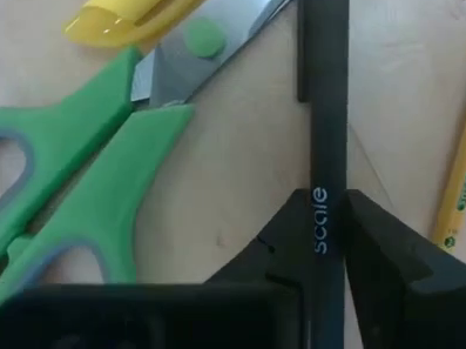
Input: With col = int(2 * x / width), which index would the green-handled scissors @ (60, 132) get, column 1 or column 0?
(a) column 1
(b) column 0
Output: b
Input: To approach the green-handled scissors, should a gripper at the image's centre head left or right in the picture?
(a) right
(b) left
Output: b
